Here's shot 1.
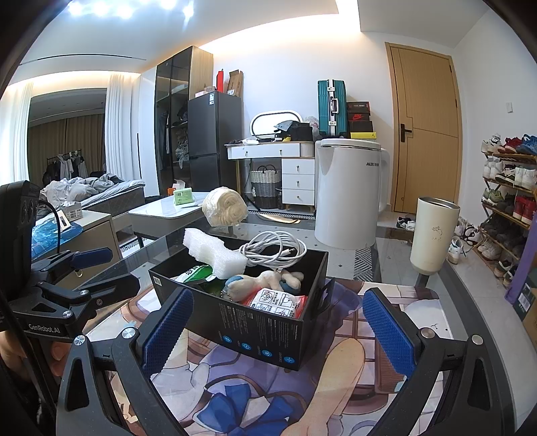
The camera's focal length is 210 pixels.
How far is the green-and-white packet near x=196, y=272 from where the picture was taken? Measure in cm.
23 cm.

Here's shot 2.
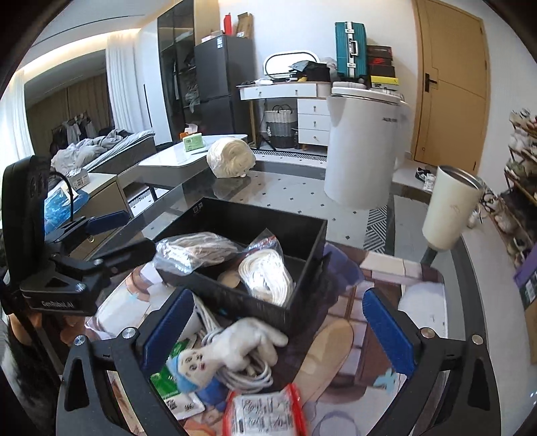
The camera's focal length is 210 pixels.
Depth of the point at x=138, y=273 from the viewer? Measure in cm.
26 cm.

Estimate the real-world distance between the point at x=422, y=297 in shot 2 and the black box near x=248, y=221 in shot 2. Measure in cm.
25 cm.

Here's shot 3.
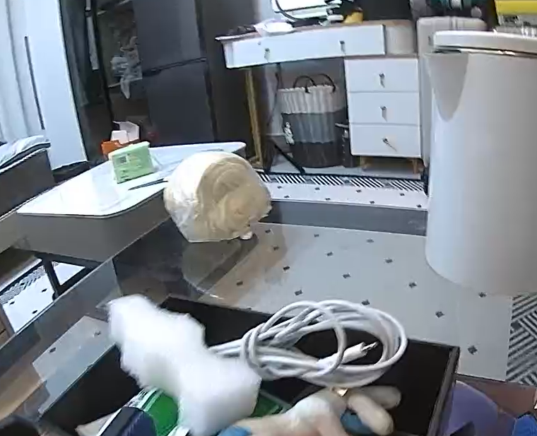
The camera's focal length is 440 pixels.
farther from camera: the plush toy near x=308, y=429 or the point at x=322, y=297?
The point at x=322, y=297.

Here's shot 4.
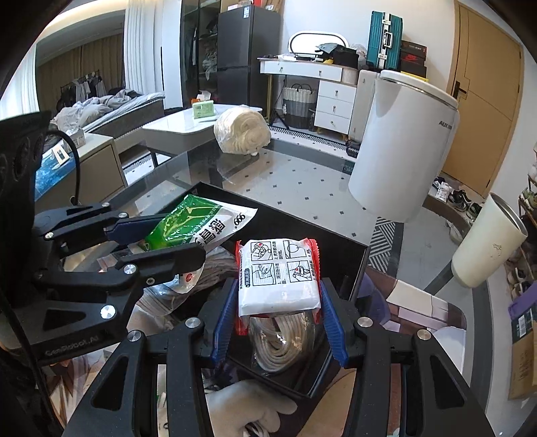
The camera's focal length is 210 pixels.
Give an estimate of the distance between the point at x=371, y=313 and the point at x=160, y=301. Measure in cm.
19 cm.

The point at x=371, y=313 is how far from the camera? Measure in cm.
18 cm.

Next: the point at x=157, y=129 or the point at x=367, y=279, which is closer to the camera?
The point at x=367, y=279.

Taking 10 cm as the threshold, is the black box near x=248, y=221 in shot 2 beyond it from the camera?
Yes.

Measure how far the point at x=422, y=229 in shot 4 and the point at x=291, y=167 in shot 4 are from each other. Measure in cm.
27 cm.

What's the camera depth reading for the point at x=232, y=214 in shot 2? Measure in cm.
26 cm.

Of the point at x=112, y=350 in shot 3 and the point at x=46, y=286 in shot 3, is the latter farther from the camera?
Yes.

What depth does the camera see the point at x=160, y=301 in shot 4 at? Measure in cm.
11 cm.

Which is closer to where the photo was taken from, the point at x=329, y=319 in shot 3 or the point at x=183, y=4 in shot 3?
The point at x=329, y=319 in shot 3.

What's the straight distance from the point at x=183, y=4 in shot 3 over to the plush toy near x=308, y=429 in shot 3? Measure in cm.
239 cm.

